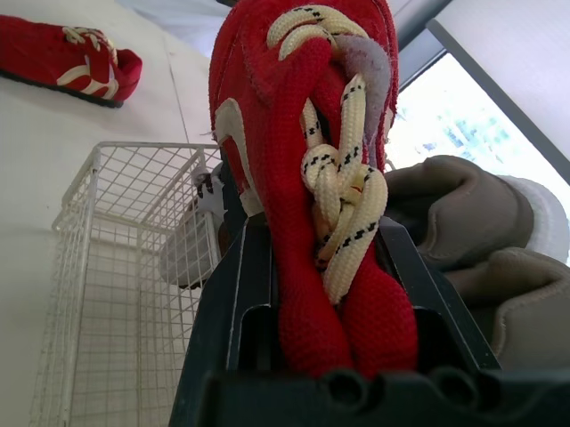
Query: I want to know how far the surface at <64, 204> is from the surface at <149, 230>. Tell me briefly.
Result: Close to 81 mm.
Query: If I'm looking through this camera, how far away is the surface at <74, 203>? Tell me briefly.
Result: That's 280 mm.
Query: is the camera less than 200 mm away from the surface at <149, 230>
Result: No.
